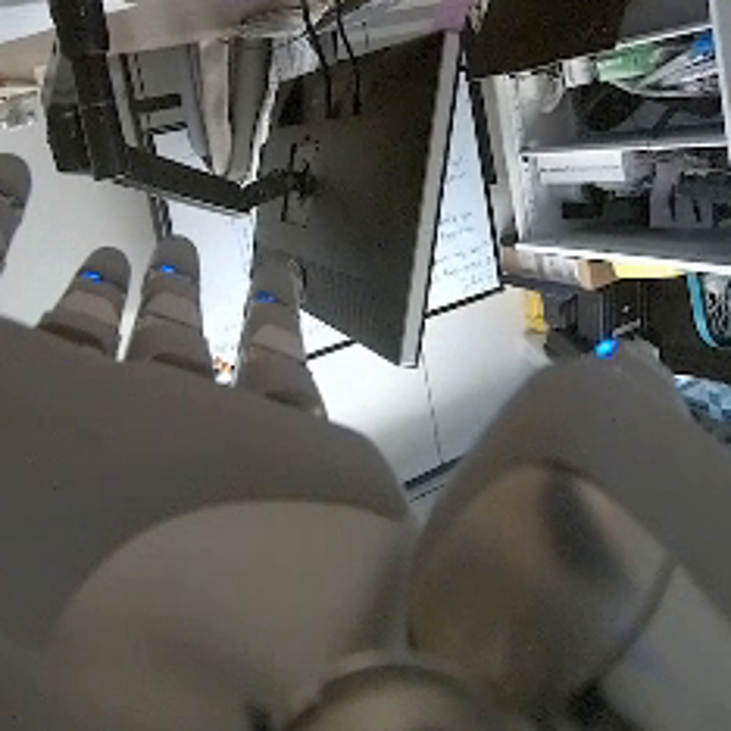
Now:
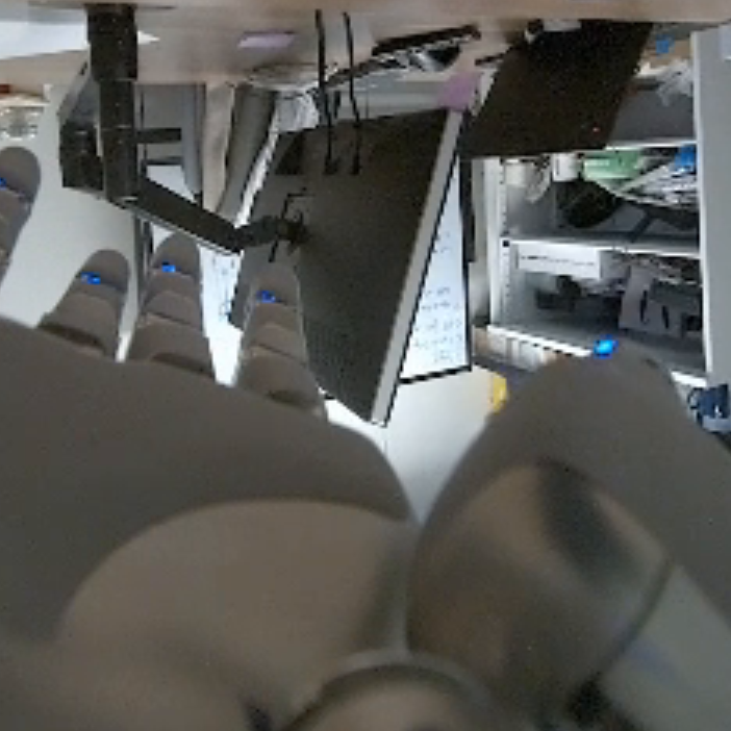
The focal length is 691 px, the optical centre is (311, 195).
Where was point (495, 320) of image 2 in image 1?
[522, 237]
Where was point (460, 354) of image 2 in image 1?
[491, 276]
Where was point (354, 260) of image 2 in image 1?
[366, 202]
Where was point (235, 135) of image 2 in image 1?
[235, 92]
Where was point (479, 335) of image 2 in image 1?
[508, 254]
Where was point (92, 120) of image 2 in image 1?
[73, 100]
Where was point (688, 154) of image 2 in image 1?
[705, 39]
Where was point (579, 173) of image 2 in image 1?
[593, 76]
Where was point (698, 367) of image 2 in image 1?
out of view
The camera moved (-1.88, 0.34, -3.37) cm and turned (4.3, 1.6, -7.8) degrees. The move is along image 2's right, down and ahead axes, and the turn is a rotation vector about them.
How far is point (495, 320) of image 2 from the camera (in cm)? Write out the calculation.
Same point in image 1: (522, 237)
Lens distortion: small, but non-square pixels can throw off triangulation
Estimated depth ≈ 279.2 cm
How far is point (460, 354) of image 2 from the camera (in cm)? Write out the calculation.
Same point in image 1: (491, 276)
Lens distortion: small, but non-square pixels can throw off triangulation
Estimated depth ≈ 273.8 cm
